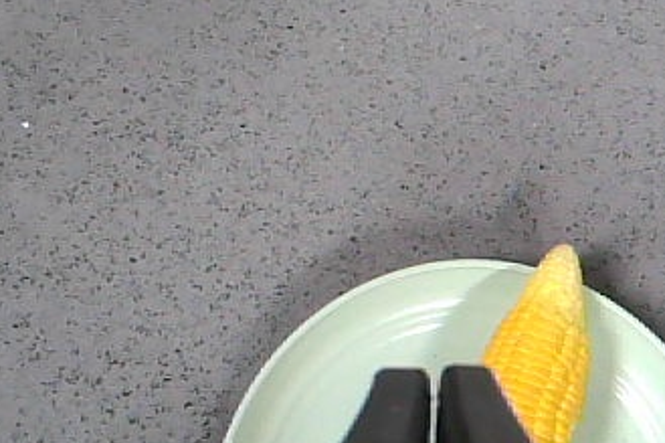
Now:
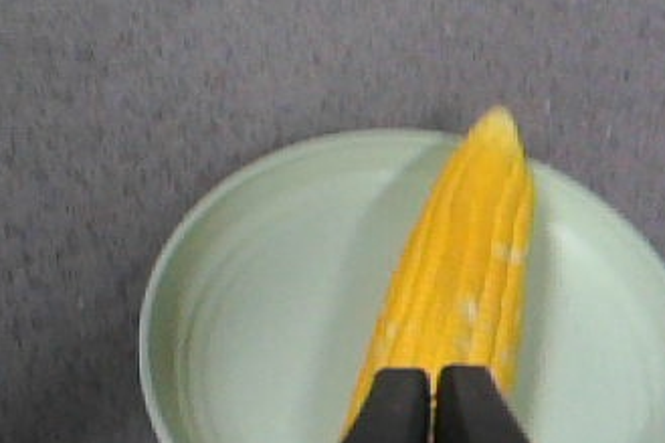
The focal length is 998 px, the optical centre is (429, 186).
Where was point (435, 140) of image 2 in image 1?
[505, 267]
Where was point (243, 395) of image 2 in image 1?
out of view
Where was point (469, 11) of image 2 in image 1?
[569, 39]
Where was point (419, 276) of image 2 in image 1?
out of view
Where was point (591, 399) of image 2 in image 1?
out of view
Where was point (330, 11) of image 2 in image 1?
[418, 54]
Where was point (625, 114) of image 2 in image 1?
out of view
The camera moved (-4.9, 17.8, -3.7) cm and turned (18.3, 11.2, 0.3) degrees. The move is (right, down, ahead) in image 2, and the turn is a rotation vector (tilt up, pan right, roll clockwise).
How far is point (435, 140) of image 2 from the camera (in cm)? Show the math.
Same point in image 1: (505, 267)
Lens distortion: small
Corrected for the turn = (505, 267) rotated by (-18.3, -11.2, -0.3) degrees = (307, 611)
Parallax in y = 611 - 140 = 471 px
Pixels from centre = 611 - 186 = 425 px
Depth = (focal length * move down - pixels from centre * move ahead) / parallax = (998 * 17.8 - 425 * (-3.7)) / 471 = (17764.4 - (-1572.5)) / 471 = 19336.9 / 471 = 41.1 cm
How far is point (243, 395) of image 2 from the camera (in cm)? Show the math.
Same point in image 1: out of view, so can't triangulate
Estimated depth: about 33.6 cm
